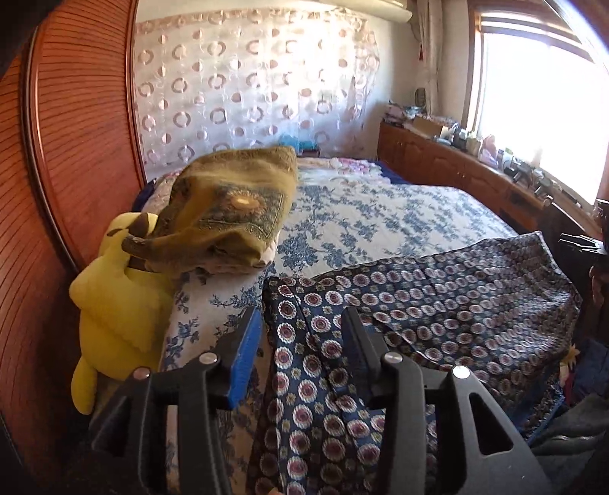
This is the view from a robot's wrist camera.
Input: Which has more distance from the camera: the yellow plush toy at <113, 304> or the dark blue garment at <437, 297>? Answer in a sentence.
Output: I'd go with the yellow plush toy.
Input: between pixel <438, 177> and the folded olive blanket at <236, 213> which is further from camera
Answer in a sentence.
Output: It would be pixel <438, 177>.
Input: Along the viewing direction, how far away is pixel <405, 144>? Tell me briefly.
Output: Looks like 180.1 centimeters.
